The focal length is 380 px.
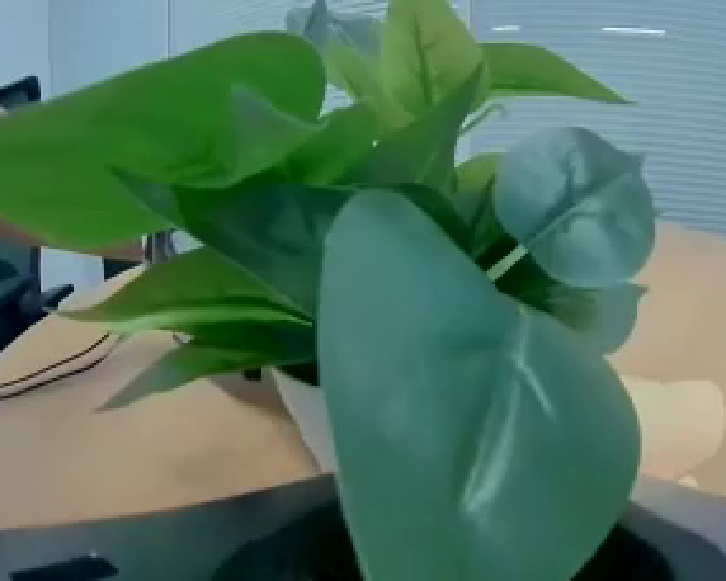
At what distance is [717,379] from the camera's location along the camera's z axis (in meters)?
0.200

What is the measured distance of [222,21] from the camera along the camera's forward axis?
3.763 ft

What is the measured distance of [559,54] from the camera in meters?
0.735

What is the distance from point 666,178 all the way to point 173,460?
41.12 inches

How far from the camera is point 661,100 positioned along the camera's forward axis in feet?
2.150

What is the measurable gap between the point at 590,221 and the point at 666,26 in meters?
0.987

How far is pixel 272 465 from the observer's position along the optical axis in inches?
9.19

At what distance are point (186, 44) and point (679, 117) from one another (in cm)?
158.7

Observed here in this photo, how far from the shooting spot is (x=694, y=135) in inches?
25.36

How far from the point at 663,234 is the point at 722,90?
1.673 feet

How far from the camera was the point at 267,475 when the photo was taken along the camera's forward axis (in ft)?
0.745

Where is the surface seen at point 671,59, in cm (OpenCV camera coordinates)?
(68.3, -54.7, 60.7)

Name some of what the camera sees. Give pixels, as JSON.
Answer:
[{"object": "pale beige cloth", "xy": [676, 435]}, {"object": "hanging leaf", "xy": [475, 455]}]

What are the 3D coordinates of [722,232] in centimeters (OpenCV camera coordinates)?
(89.0, -14.0, 68.6)

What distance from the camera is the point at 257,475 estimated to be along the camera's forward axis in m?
0.228
